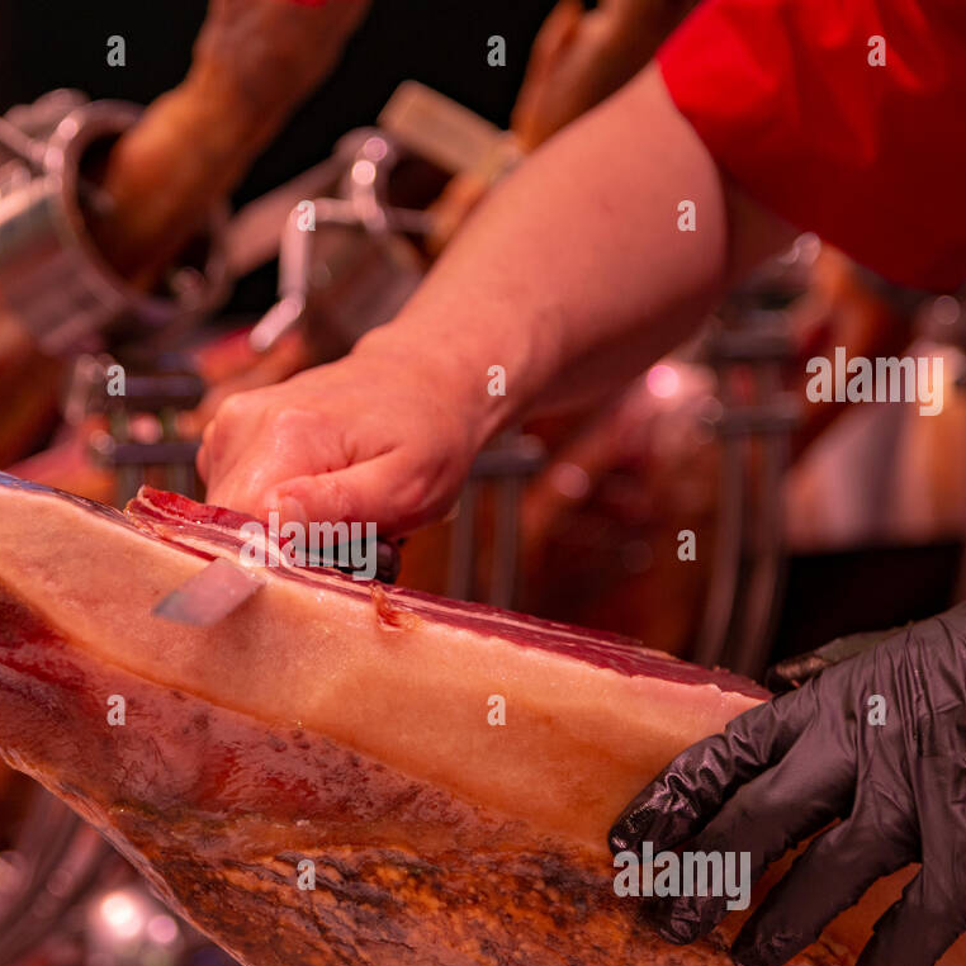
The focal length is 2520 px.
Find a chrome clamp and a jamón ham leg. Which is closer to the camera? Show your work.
Chrome clamp: at (76, 263), depth ≈ 135.3 cm
Jamón ham leg: at (313, 754), depth ≈ 96.9 cm
Compare the depths: 96.9 < 135.3
Answer: jamón ham leg
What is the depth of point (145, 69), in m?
2.02
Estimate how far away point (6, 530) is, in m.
0.94
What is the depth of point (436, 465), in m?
1.12
